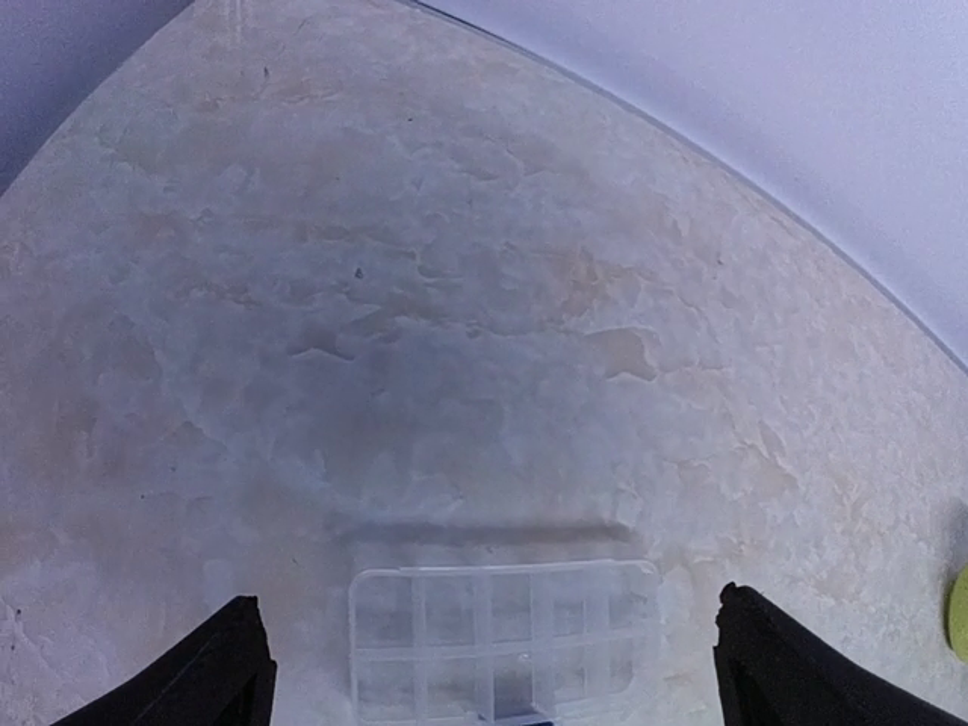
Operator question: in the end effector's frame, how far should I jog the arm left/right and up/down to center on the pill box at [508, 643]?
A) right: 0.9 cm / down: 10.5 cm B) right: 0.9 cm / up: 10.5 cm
A

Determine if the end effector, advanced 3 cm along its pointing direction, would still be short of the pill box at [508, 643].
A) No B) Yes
B

